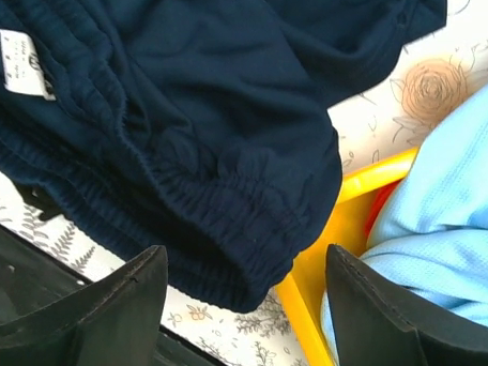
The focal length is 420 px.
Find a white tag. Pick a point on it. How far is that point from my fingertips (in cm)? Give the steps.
Where the fingertips would meet: pixel (245, 254), depth: about 14.9 cm
White tag: pixel (25, 77), depth: about 21.9 cm
Forward = object depth - fingertip depth = 21.9 - 14.9 = 7.0 cm
Right of the fingertips: about -11.7 cm
Down from the fingertips: about -8.4 cm
Distance = sqrt(forward^2 + right^2 + down^2) = sqrt(7.0^2 + (-11.7)^2 + (-8.4)^2) = 16.0 cm
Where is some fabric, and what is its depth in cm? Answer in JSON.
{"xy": [198, 59], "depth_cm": 22.6}
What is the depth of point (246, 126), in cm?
22.7
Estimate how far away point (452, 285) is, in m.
0.22
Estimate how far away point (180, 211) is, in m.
0.17
